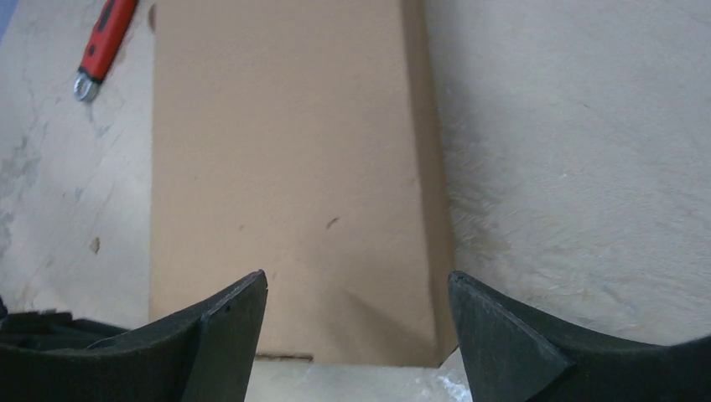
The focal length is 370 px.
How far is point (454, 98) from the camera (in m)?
0.222
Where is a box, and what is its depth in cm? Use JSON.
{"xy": [299, 194], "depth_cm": 18.4}
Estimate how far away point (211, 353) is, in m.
0.092
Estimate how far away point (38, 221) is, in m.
0.418
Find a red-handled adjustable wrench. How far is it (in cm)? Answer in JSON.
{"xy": [102, 60], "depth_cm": 38.2}
